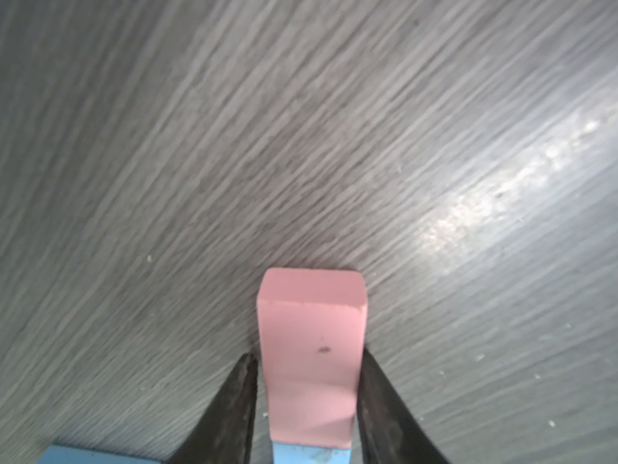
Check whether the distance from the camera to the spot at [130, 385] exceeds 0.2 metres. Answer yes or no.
No.
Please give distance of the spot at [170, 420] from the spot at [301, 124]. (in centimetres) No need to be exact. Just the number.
13
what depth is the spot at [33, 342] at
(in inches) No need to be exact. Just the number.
4
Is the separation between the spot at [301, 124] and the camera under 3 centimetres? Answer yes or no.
No.
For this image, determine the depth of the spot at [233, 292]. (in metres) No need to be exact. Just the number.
0.08
